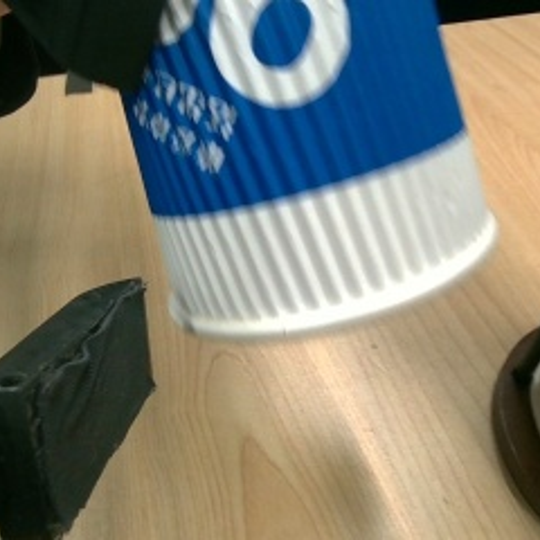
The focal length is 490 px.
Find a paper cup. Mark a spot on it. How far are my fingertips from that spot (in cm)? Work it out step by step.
Where the fingertips would meet: pixel (352, 307), depth ≈ 11.2 cm
Paper cup: pixel (300, 133), depth ≈ 7.0 cm
Ahead = object depth − fingertip depth = 7.0 − 11.2 = -4.2 cm
Right of the fingertips ≈ -1.1 cm
Down from the fingertips ≈ -2.8 cm
Total distance = √(ahead² + right² + down²) = √((-4.2)² + (-1.1)² + (-2.8)²) = 5.2 cm
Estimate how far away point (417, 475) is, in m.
0.18
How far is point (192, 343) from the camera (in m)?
0.22
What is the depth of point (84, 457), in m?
0.08
